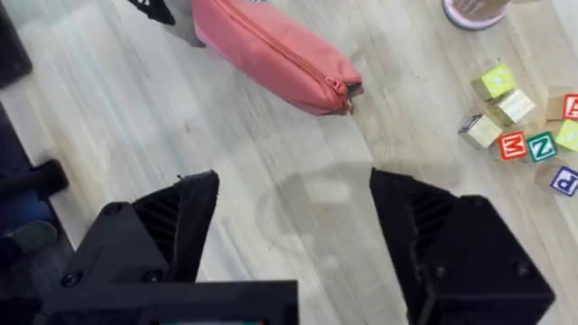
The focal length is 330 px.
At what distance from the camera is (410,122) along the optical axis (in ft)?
1.411

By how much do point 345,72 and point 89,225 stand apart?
42.3 cm

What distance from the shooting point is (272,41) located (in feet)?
1.169

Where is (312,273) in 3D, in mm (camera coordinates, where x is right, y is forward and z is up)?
(28, 455, -159)

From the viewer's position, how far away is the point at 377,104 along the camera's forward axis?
1.420 ft

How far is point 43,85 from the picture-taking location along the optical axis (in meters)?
0.479

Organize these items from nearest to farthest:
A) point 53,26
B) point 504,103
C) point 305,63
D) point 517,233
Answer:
point 305,63, point 504,103, point 517,233, point 53,26

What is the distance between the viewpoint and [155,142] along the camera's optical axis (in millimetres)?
467

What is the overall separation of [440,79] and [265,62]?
0.227 m

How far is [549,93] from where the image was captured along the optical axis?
41.2 centimetres

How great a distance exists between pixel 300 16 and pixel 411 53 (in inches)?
5.99

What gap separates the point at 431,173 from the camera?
43.2 cm

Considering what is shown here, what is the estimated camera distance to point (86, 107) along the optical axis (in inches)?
18.68

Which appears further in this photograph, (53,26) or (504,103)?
(53,26)

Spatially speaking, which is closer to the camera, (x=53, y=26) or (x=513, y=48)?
(x=513, y=48)

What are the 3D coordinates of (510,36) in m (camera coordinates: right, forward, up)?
(0.272, 0.412, 0.152)

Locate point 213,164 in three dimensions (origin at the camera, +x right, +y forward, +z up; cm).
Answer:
(-11.0, 46.0, -1.0)

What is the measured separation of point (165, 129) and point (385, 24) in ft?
1.075

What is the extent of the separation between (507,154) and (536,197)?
0.082 metres

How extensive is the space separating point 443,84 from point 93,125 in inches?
19.09

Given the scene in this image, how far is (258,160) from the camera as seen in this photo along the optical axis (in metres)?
0.453

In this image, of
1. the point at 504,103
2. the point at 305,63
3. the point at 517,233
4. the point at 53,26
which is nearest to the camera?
the point at 305,63
